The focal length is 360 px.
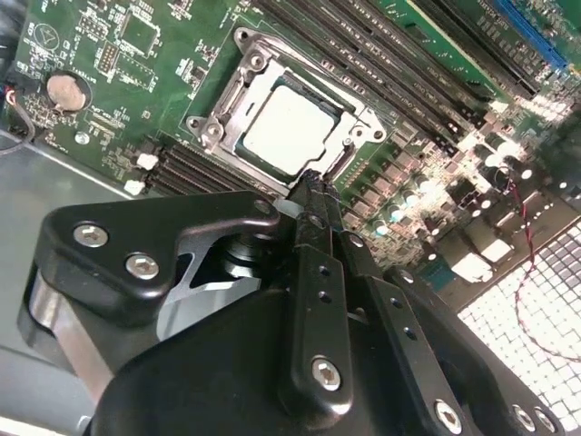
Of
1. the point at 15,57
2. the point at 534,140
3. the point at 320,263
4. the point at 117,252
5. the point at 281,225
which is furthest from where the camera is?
the point at 534,140

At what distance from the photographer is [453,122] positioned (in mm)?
206

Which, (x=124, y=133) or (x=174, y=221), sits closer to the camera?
(x=174, y=221)

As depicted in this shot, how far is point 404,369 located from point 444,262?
21.0 centimetres

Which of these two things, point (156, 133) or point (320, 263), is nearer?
point (320, 263)

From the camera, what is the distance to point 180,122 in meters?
0.211

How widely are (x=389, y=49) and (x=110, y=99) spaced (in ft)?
0.515

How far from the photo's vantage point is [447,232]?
0.254 metres

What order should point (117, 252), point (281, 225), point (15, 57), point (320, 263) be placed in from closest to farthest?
1. point (117, 252)
2. point (320, 263)
3. point (281, 225)
4. point (15, 57)

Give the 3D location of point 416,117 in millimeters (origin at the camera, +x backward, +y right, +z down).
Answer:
(-207, 74, -57)

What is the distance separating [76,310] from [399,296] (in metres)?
0.075

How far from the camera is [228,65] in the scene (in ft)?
0.636

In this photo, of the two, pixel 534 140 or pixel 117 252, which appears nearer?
pixel 117 252

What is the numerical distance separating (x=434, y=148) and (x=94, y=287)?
0.206 metres

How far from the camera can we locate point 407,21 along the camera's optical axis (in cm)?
16.6

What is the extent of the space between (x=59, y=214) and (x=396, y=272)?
9.3 cm

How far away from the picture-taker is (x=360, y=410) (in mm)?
66

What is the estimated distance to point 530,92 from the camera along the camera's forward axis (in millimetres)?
192

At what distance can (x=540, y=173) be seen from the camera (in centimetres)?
22.3

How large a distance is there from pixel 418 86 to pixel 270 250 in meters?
0.143

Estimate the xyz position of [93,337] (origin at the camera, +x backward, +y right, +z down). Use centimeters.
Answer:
(-6.4, -3.5, 2.2)

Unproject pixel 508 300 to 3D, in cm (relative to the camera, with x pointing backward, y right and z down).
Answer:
(-22.0, 13.6, 5.2)

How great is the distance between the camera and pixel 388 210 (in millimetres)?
240
